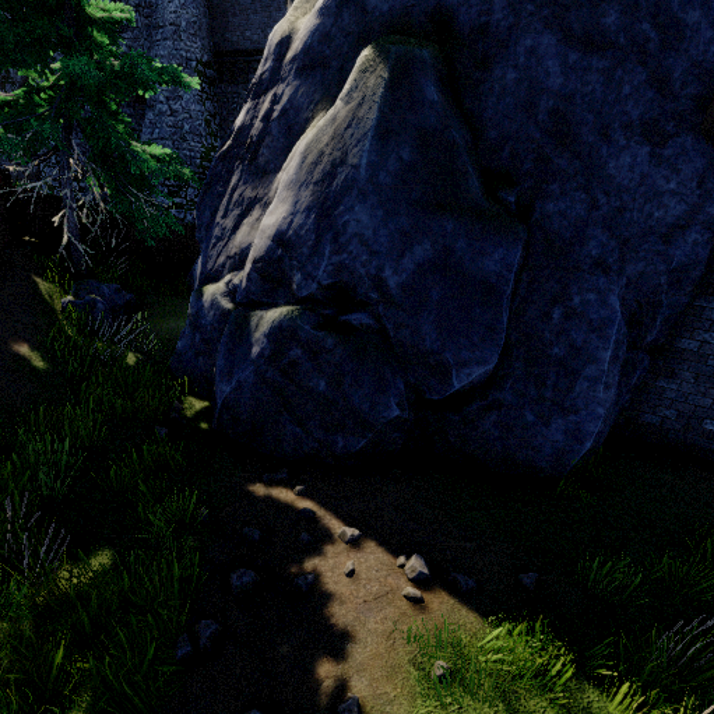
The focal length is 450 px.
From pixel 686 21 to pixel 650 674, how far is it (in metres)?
8.51

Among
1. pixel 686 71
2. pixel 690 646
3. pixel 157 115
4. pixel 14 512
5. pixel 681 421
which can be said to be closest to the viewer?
pixel 690 646

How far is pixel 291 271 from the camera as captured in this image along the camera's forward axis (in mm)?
6937

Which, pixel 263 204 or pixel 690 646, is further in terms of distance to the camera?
pixel 263 204

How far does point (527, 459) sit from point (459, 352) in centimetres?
214

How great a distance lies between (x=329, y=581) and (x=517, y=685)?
203cm

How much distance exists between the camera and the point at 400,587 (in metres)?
4.79

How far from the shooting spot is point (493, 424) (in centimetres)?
711

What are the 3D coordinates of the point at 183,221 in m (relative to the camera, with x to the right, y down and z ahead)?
(-9.14, -7.01, 23.67)

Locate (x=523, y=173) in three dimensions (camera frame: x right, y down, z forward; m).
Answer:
(2.53, -2.77, 7.21)

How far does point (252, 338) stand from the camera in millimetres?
7235

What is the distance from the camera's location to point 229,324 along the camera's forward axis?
7.68m

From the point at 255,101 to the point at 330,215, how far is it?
4615 mm

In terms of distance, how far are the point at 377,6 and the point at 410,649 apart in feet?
31.8

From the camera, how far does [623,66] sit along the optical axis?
22.8 feet

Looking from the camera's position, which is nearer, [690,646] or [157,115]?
[690,646]

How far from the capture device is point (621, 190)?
23.0ft

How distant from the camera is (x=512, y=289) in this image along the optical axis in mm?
6916

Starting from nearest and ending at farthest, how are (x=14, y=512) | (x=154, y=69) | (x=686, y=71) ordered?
(x=14, y=512), (x=686, y=71), (x=154, y=69)

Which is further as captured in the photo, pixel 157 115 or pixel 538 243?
pixel 157 115

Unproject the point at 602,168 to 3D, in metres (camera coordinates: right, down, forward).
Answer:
(3.61, -2.75, 6.99)

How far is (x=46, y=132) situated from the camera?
835cm

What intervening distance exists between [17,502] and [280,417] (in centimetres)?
344
